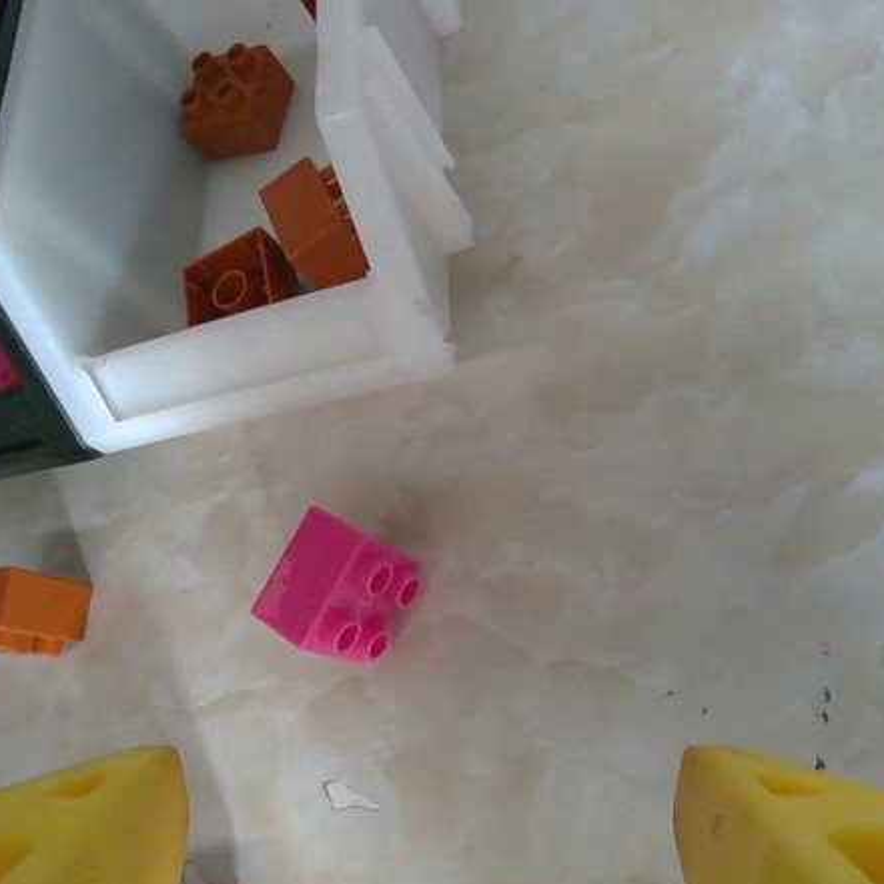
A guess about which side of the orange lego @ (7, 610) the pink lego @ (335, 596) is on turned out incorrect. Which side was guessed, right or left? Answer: left
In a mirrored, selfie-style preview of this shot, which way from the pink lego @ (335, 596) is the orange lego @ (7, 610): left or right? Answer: right
